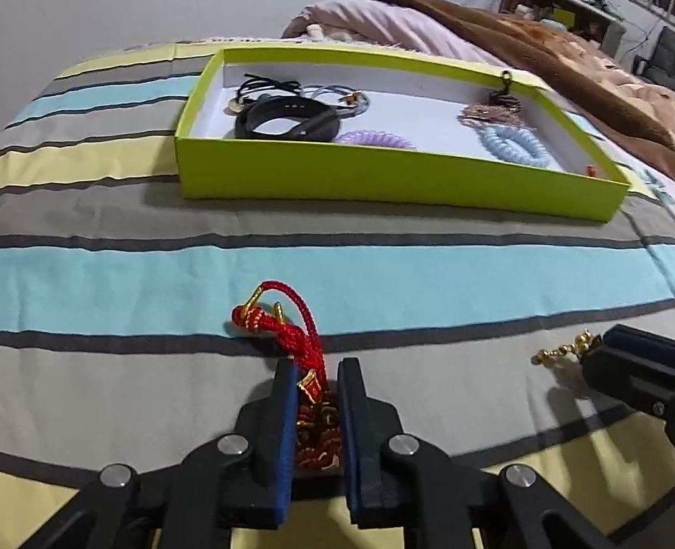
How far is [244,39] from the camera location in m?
0.35

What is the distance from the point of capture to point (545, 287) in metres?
0.17

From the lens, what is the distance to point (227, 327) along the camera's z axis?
0.14 m

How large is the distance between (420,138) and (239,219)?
0.458 feet

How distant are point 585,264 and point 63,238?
277mm

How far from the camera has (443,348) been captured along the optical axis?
14.3 centimetres

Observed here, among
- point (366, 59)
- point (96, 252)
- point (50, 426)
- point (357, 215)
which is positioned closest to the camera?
point (50, 426)

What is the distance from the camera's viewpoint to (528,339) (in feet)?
0.49

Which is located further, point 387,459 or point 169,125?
point 169,125

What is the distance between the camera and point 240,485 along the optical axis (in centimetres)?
7.0

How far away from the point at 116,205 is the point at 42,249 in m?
0.04

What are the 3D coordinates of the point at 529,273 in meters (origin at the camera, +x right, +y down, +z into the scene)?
(0.097, 0.000, 0.176)

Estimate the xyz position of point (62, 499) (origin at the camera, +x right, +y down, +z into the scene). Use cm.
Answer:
(-8.7, 7.3, 8.4)

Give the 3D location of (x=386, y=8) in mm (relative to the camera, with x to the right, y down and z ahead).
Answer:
(92, -462, 550)

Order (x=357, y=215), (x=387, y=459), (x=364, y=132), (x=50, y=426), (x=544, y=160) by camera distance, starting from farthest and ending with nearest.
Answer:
(x=544, y=160) → (x=364, y=132) → (x=357, y=215) → (x=50, y=426) → (x=387, y=459)

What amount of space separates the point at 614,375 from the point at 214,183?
0.19 m

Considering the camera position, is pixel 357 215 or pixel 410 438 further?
pixel 357 215

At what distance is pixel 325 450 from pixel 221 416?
0.04 meters

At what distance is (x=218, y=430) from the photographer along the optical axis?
11.2cm

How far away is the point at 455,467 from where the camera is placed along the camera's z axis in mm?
72

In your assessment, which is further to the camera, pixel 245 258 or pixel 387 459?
pixel 245 258

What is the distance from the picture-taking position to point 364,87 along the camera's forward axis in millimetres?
284

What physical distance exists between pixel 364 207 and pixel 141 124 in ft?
0.54
